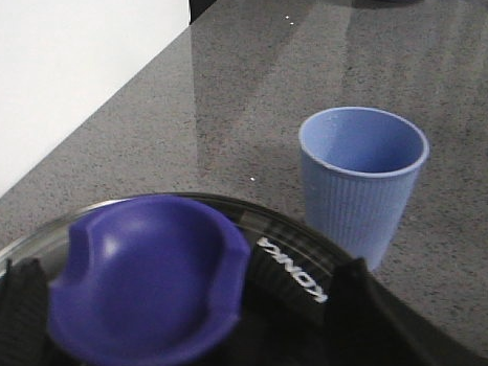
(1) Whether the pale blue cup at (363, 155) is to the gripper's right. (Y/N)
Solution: Y
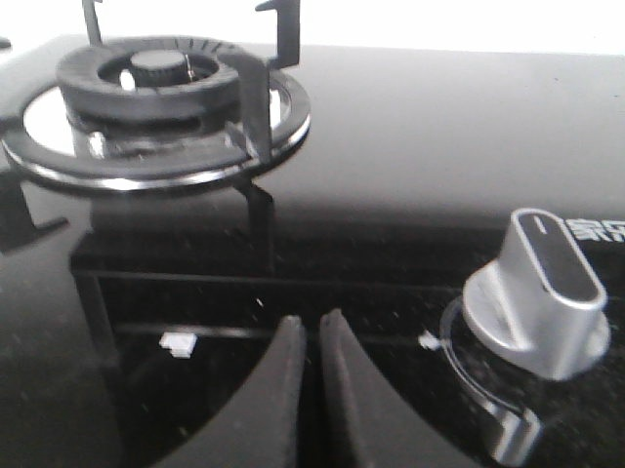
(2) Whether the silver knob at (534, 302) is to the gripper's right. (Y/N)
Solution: Y
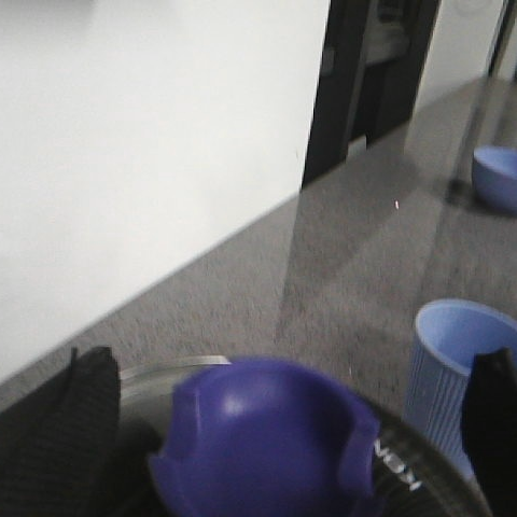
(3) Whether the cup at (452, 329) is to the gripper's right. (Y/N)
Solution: Y
